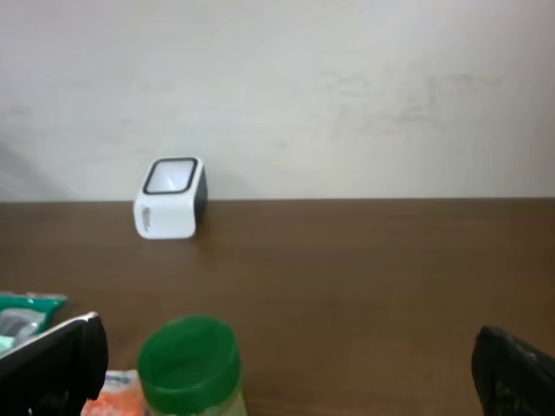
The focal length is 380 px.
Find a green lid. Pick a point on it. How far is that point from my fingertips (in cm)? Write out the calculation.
Where the fingertips would meet: pixel (280, 344), depth: about 9.5 cm
Green lid: pixel (187, 357), depth: about 24.4 cm
Ahead = object depth - fingertip depth = 24.4 - 9.5 = 14.9 cm
Right of the fingertips: about -6.0 cm
Down from the fingertips: about 6.4 cm
Distance = sqrt(ahead^2 + right^2 + down^2) = sqrt(14.9^2 + (-6.0)^2 + 6.4^2) = 17.3 cm
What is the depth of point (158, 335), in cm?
26.2
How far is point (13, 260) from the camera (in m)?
0.54
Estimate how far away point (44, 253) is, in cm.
54.7
